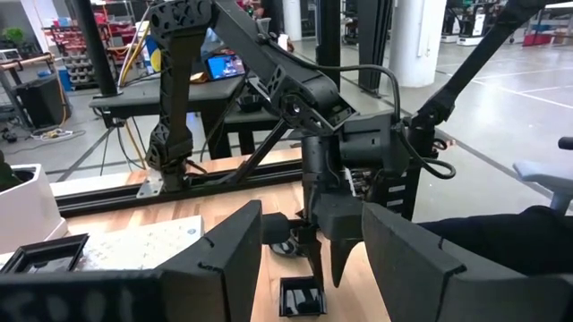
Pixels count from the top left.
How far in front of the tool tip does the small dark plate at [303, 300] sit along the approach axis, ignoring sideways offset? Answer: 21.9 centimeters.
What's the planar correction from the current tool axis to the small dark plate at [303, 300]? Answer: Right 0.9 centimeters, down 26.2 centimeters.
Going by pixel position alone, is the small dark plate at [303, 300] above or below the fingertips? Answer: Below.
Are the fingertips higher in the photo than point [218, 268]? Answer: Yes.
